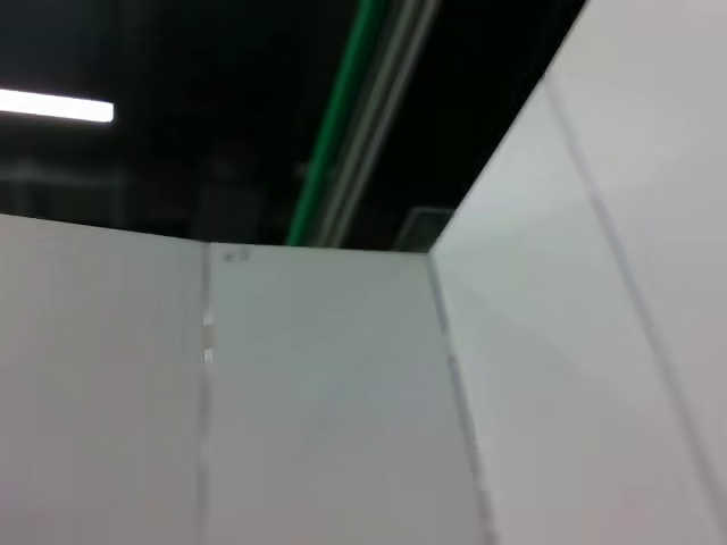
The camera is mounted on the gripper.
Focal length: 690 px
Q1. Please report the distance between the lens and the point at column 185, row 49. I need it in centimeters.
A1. Maybe 240.9 centimetres.

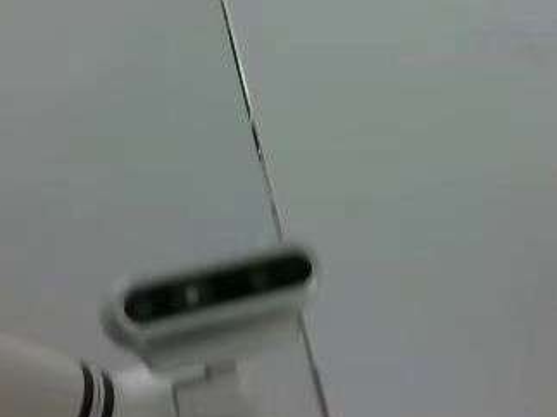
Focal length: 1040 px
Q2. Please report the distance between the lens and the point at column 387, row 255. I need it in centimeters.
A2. Maybe 81.6 centimetres.

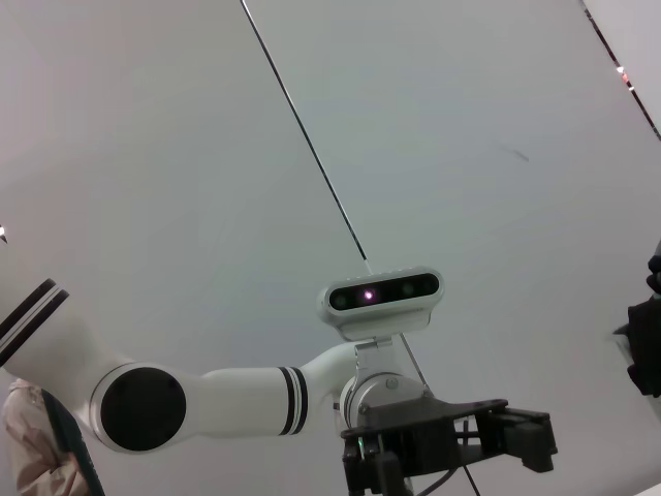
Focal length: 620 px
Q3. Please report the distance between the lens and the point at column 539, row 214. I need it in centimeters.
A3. Maybe 78.7 centimetres.

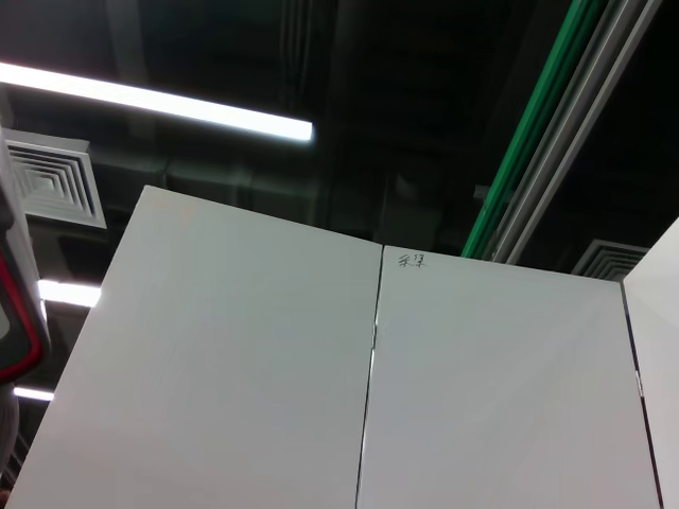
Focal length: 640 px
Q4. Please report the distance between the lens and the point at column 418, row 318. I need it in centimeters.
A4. Maybe 91.9 centimetres.

